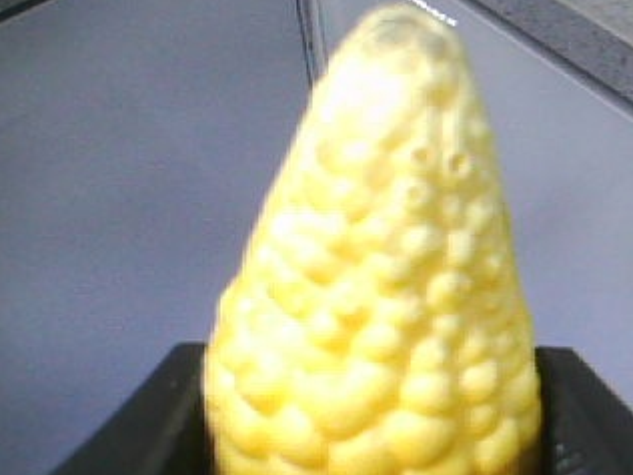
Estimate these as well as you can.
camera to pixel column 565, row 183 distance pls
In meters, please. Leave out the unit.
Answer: 0.691
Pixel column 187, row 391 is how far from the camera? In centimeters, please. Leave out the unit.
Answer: 10.4
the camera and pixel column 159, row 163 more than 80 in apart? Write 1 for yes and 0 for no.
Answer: 0
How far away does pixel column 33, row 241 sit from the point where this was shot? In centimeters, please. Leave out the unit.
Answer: 87.0
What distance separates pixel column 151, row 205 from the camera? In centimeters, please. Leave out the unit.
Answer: 92.7
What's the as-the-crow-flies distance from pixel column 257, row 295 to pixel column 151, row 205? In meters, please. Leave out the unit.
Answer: 0.839
